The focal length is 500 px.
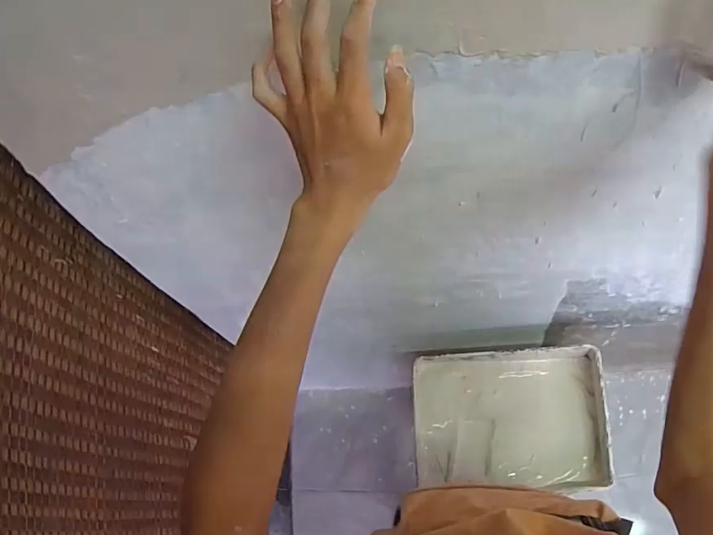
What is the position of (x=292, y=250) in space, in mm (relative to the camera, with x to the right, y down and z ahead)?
(-44, -12, 343)

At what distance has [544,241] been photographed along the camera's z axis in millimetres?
617

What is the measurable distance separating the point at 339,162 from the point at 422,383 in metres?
0.66

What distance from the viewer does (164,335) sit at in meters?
0.98

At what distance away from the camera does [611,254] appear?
2.100ft

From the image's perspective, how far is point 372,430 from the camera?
138.9 centimetres

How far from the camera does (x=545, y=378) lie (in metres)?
0.88

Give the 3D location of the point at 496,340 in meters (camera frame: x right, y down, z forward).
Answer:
(0.313, 0.164, 1.080)

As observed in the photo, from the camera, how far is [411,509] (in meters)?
0.50

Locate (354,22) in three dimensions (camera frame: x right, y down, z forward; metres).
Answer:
(-0.009, -0.146, 0.277)

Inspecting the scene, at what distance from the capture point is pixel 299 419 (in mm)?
1400

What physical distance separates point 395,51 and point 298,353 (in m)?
0.21

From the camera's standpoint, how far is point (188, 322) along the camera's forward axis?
1.05m

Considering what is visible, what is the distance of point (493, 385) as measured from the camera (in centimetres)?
89.8

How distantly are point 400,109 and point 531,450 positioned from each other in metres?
0.74

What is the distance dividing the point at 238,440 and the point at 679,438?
31.9 cm
